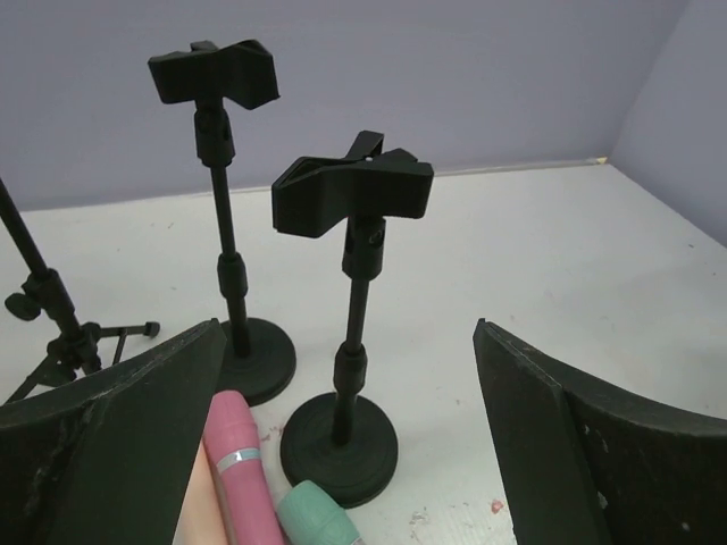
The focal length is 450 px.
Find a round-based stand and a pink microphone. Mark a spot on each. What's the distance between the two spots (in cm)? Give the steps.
Round-based stand: at (354, 471), depth ~ 38.9 cm
Pink microphone: at (231, 437), depth ~ 37.7 cm
Gap across the image ~ 11.1 cm
Depth gap = 38.9 - 37.7 = 1.2 cm
Straight-line distance = sqrt(gap across the image**2 + depth gap**2) = sqrt(11.1**2 + 1.2**2) = 11.2 cm
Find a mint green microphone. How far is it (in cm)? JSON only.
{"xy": [311, 519], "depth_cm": 33.6}
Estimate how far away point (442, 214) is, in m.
0.732
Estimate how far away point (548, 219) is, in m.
0.756
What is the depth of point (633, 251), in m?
0.715
